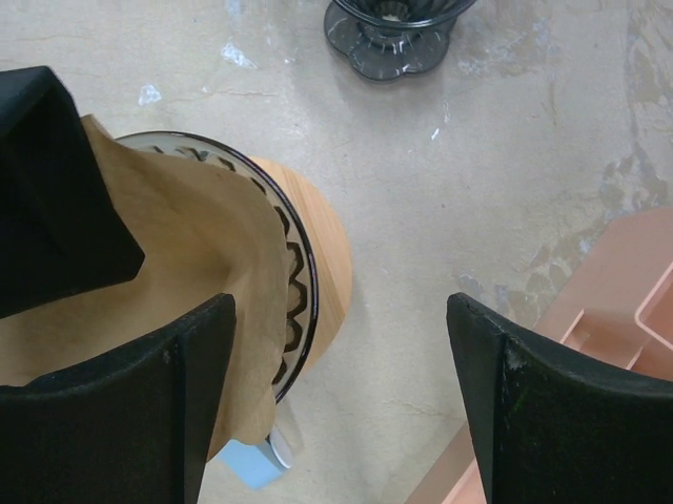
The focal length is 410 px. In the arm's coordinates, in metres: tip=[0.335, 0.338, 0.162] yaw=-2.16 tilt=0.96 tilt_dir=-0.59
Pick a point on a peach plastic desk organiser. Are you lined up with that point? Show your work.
Peach plastic desk organiser: pixel (611, 314)
Spot straight below the gripper: (340, 297)
Gap right in the image ≈ 0.150 m
Gap up in the image ≈ -0.010 m
Image right, in the arm's axes = (cos(yaw), sin(yaw)) = (cos(-2.16), sin(-2.16)) = (-0.556, -0.831)
Image up, in the arm's axes = (-sin(yaw), cos(yaw)) = (0.831, -0.556)
Move = gap right × image right + gap up × image up = 0.150 × (-0.556, -0.831) + (-0.010) × (0.831, -0.556) = (-0.092, -0.119) m
New position = tip + move = (0.335, 0.338) + (-0.092, -0.119) = (0.243, 0.219) m
Distance to move = √((-0.092)² + (-0.119)²) = 0.150 m
Lined up (within 0.02 m)? 0.150 ≥ 0.02, so no
